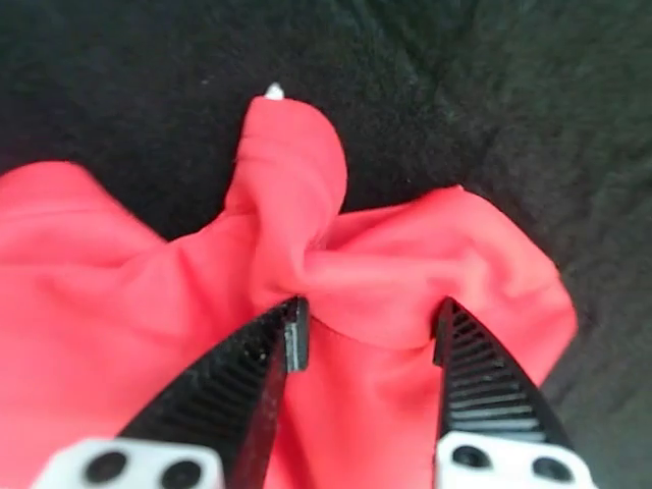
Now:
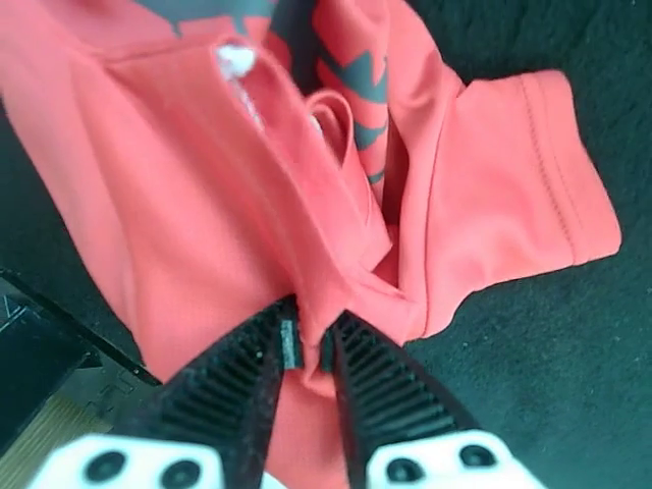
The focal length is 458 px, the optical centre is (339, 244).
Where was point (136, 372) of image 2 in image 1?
out of view
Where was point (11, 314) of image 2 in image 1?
out of view
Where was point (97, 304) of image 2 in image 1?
out of view
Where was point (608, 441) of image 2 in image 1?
out of view
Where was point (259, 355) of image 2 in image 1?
on the gripper
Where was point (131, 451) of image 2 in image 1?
on the gripper
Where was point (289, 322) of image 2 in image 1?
moved
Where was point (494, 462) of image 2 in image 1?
on the gripper
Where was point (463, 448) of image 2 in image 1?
on the gripper
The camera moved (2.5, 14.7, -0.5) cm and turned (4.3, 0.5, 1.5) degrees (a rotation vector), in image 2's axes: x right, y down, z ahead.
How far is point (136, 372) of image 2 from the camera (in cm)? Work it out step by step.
In image 1: out of view, so can't triangulate
Estimated depth: about 22.4 cm
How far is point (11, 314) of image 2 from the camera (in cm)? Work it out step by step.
In image 1: out of view, so can't triangulate
Estimated depth: about 21.3 cm
